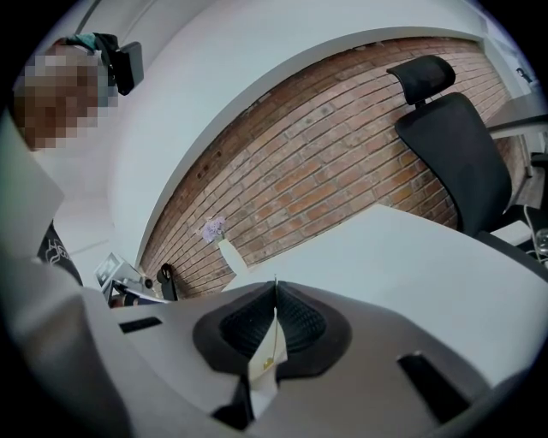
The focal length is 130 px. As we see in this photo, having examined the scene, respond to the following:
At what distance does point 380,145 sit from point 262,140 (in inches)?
21.35

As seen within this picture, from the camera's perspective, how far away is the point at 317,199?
55.7 centimetres

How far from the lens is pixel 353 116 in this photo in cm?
42.6

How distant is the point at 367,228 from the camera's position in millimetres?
361

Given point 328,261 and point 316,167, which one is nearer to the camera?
point 328,261

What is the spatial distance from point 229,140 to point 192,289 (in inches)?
53.76

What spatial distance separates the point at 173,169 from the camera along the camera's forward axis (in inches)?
23.62

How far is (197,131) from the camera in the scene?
19.70 inches

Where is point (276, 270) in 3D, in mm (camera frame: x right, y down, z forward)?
(9, 208, 503)

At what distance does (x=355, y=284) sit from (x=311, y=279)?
5.20 inches

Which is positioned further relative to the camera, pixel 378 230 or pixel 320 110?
pixel 320 110

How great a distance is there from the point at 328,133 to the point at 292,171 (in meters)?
0.233

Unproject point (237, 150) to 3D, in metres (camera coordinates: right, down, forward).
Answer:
(-0.196, -0.362, 0.621)

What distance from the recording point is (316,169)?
0.530 m

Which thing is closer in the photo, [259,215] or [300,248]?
[300,248]

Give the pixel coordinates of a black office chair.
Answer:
(444, 145)

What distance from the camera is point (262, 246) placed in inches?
27.55

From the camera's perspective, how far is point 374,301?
15.6 cm
